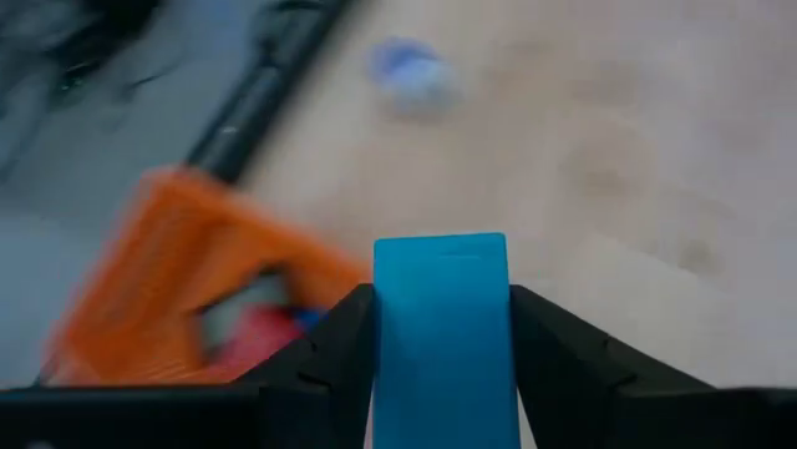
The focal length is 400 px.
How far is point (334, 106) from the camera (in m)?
0.264
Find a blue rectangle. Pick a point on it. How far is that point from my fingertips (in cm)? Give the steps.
Where the fingertips would meet: at (439, 299), depth ≈ 11.0 cm
Blue rectangle: at (442, 331), depth ≈ 9.3 cm
Forward = object depth - fingertip depth = 9.3 - 11.0 = -1.7 cm
Right of the fingertips ≈ -0.1 cm
Down from the fingertips ≈ 0.4 cm
Distance = √(forward² + right² + down²) = √((-1.7)² + (-0.1)² + 0.4²) = 1.7 cm
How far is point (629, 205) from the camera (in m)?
0.190
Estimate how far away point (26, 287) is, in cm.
139.1
